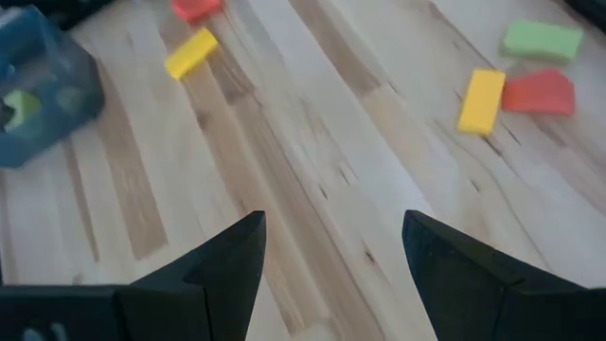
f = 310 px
Input: I need to line up with the yellow bar near (485,90). How far sideways? Use centimeters. Digits only. Count left as positive.
Output: -15.9
Input: which way in the cam pic up or down so the jaws face the yellow bar near (485,90)
Output: up
Input: From the wrist camera, does the light green cube near (540,41) show up left or right of the gripper?
Output: right
Input: If I'm looking through this camera, how far away is the yellow bar near (485,90)? Use centimeters. Digits only.
Output: 29.1
